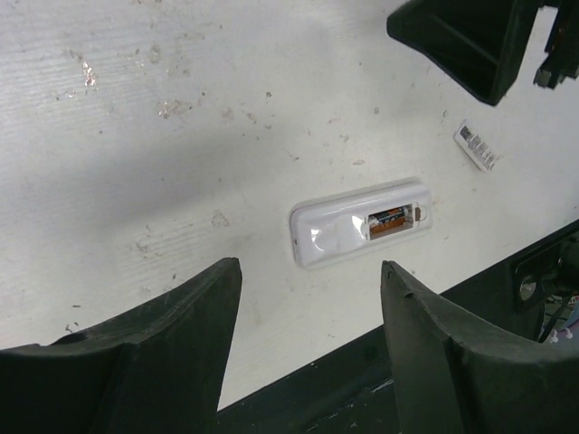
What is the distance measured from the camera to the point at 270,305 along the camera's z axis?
12.22 inches

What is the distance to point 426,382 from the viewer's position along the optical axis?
3.16 inches

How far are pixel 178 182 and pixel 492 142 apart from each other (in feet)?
1.005

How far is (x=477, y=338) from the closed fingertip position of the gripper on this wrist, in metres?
0.083

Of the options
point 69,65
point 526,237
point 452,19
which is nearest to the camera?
point 452,19

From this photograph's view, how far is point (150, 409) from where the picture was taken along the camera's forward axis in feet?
0.248

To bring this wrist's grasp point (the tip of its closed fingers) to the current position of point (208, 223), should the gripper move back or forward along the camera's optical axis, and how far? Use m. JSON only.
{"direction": "forward", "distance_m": 0.130}

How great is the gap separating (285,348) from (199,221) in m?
0.130

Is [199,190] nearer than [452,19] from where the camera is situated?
No

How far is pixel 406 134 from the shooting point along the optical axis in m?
0.335

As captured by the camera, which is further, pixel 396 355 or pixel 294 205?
pixel 294 205

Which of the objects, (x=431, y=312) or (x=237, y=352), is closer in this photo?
(x=431, y=312)

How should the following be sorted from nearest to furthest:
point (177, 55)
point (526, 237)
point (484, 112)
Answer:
point (177, 55) → point (484, 112) → point (526, 237)

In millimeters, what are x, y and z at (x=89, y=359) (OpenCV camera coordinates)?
(-28, 20, 57)

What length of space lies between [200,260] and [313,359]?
137 millimetres

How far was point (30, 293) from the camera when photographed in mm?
243

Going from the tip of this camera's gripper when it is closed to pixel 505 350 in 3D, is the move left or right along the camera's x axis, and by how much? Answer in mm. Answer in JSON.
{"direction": "right", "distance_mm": 28}

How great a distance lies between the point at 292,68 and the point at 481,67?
139mm

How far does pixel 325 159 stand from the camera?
1.008 feet

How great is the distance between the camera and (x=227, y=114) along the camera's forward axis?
10.66 inches

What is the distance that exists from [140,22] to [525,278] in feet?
1.500

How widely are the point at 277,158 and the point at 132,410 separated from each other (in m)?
0.235

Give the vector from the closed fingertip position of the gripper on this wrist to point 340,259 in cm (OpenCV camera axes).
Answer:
(3.4, 1.6, 16.7)

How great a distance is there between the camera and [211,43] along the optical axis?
0.258 m

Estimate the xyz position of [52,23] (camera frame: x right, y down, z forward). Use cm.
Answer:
(-12.8, -10.5, 22.4)

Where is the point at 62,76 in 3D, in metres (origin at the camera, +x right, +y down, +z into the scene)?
(-0.126, -0.079, 0.230)

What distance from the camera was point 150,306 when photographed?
9.9cm
